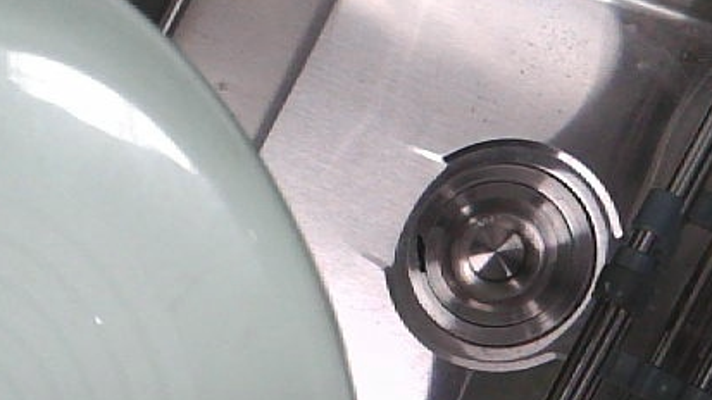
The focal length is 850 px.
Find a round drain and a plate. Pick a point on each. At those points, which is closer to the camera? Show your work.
Round drain: at (502, 245), depth ≈ 49.1 cm
Plate: at (81, 378), depth ≈ 14.5 cm
Comparison: 14.5 < 49.1
Closer: plate
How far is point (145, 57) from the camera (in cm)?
13.2
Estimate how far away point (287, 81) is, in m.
0.55
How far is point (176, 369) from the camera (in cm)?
14.0
